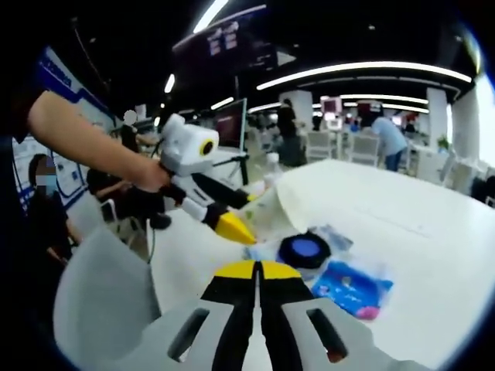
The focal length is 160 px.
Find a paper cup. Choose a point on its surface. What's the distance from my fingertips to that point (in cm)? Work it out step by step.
Where the fingertips would meet: at (269, 254), depth ≈ 12.8 cm
Paper cup: at (275, 216), depth ≈ 16.8 cm
Ahead = object depth - fingertip depth = 16.8 - 12.8 = 4.0 cm
Right of the fingertips ≈ 1.0 cm
Down from the fingertips ≈ -2.6 cm
Straight-line distance = sqrt(ahead^2 + right^2 + down^2) = sqrt(4.0^2 + 1.0^2 + (-2.6)^2) = 4.9 cm
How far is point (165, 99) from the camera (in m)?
3.85
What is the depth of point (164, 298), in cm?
22.2
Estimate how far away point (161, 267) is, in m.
0.30
